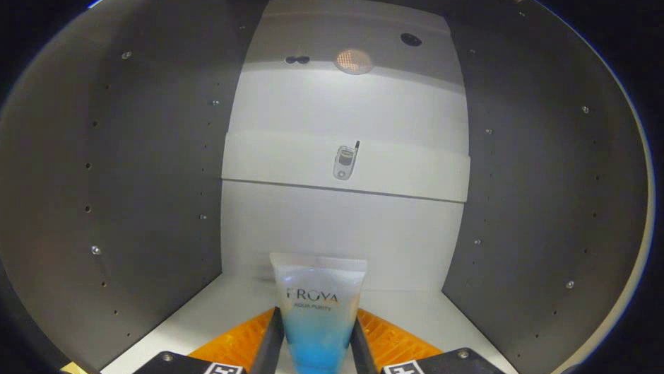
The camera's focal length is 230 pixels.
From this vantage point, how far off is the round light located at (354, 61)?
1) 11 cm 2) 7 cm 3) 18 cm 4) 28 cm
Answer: 4)
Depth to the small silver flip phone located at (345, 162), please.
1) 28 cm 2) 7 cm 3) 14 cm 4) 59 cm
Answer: 1)
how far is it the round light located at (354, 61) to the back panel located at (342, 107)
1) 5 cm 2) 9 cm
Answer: 2)
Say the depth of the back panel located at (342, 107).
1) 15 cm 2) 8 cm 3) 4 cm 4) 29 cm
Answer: 4)
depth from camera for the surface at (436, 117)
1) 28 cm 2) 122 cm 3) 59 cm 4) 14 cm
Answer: 1)
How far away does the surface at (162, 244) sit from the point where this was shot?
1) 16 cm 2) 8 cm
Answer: 1)
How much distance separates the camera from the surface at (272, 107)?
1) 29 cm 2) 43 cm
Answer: 1)
